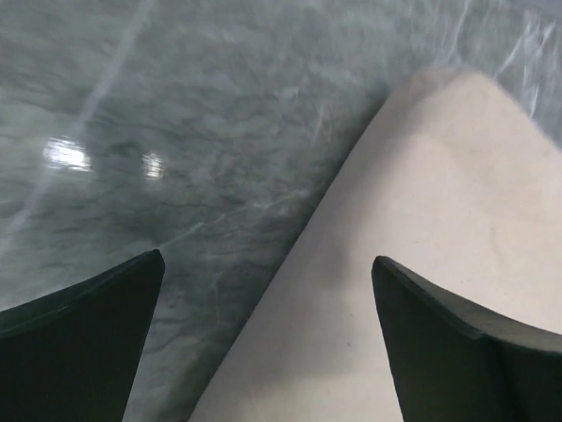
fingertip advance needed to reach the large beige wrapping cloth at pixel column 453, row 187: 5.9 centimetres.
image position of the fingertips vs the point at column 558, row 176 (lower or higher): Lower.
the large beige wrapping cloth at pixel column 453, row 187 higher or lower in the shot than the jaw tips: Higher.
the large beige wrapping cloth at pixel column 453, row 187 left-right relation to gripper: Right.
